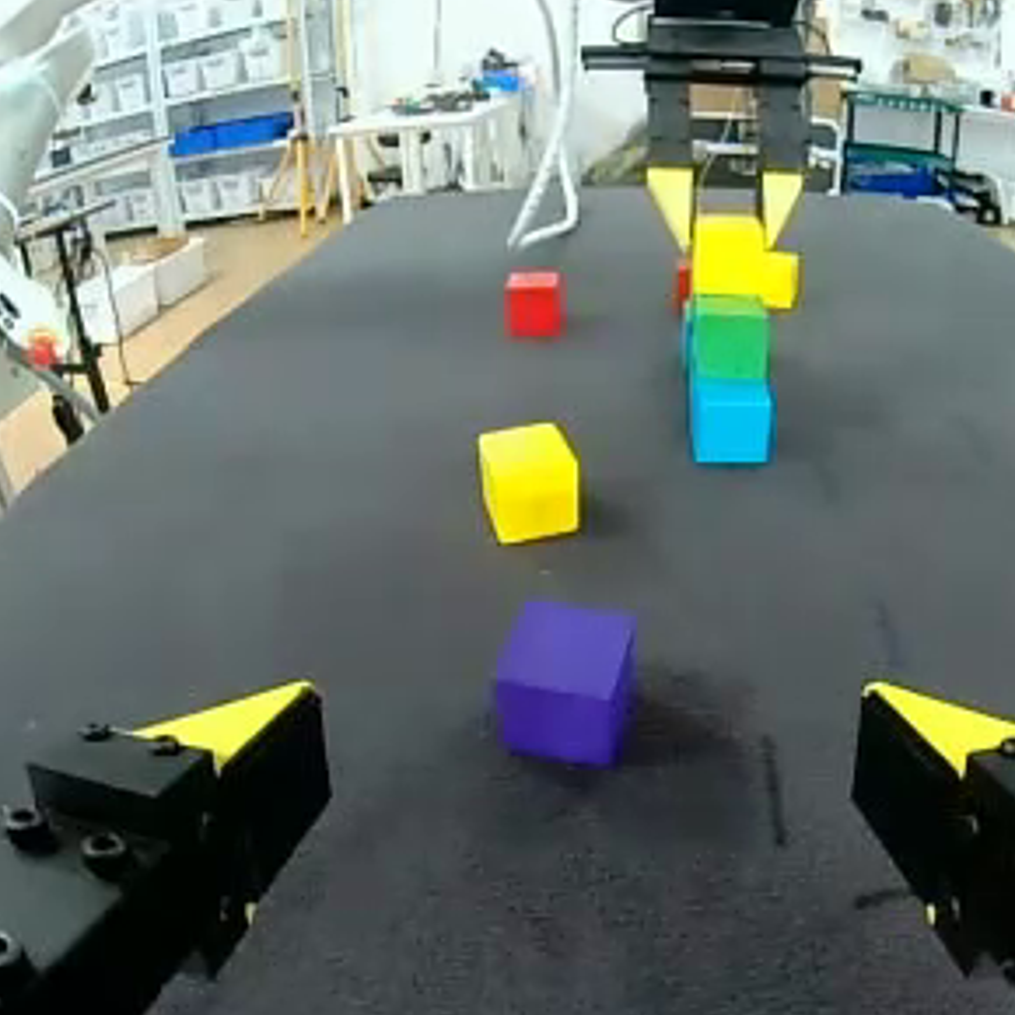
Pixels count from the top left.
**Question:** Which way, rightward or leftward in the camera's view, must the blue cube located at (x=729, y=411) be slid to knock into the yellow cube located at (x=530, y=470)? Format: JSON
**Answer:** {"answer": "leftward"}

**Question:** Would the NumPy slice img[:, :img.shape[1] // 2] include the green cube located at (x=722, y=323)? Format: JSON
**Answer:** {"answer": "no"}

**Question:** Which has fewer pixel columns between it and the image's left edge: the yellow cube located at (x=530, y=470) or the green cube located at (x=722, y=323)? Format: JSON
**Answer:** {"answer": "the yellow cube"}

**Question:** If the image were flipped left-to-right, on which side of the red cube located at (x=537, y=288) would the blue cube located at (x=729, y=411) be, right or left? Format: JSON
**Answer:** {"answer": "left"}

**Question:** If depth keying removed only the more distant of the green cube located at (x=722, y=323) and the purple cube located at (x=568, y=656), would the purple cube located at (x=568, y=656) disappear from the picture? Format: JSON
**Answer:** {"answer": "no"}

